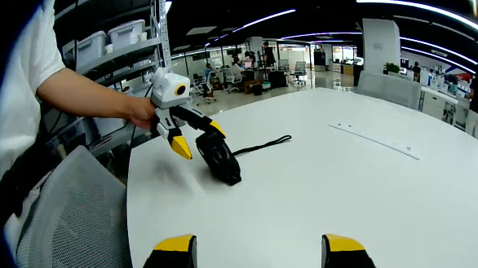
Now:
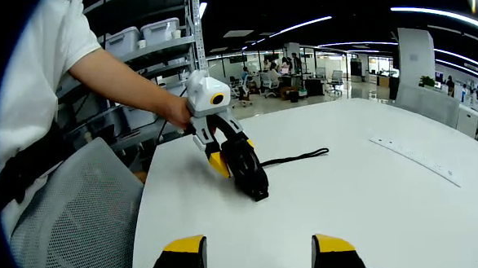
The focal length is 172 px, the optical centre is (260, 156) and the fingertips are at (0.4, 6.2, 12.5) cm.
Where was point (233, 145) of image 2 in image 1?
[206, 138]
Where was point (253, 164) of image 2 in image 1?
[225, 154]
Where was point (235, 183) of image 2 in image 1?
[210, 172]
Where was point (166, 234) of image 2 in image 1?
[155, 232]
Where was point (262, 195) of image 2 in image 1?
[235, 179]
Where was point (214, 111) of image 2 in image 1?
[178, 102]
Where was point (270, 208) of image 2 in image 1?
[244, 191]
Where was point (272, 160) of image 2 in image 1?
[241, 149]
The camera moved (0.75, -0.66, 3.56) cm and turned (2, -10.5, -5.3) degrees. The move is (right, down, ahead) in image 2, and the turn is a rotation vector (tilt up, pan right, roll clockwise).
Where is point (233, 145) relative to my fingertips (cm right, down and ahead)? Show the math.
In image 1: (206, 138)
Lens distortion: small
With the camera's turn undone = (206, 138) rotated by (-2, 10.5, 5.3) degrees = (241, 141)
Parallax in x = 241 − 233 = 8 px, too small to triangulate
Depth by eye ≈ 26.6 cm
Right of the camera = (x − centre x) × depth ÷ focal length = (233 − 260) × 26.6 ÷ 172 = -4.2 cm
Down from the camera = (y − centre y) × depth ÷ focal length = (145 − 156) × 26.6 ÷ 172 = -1.7 cm
From the fingertips = (right, down, depth) − fingertips = (-4.2, -1.7, 26.6) − (0.4, 6.2, 12.5) = (-4.6, -7.9, 14.1) cm
Between the fingers? no
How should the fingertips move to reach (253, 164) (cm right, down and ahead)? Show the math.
In image 1: (225, 154)
Lens distortion: small
With the camera's turn undone = (225, 154) rotated by (-2, 10.5, 5.3) degrees = (257, 158)
Parallax in y = 158 − 164 = -6 px, too small to triangulate
Depth by eye ≈ 25.9 cm
Right of the camera = (x − centre x) × depth ÷ focal length = (253 − 260) × 25.9 ÷ 172 = -1.1 cm
Down from the camera = (y − centre y) × depth ÷ focal length = (164 − 156) × 25.9 ÷ 172 = 1.2 cm
From the fingertips = (right, down, depth) − fingertips = (-1.1, 1.2, 25.9) − (0.4, 6.2, 12.5) = (-1.5, -5.0, 13.4) cm
Between the fingers? no
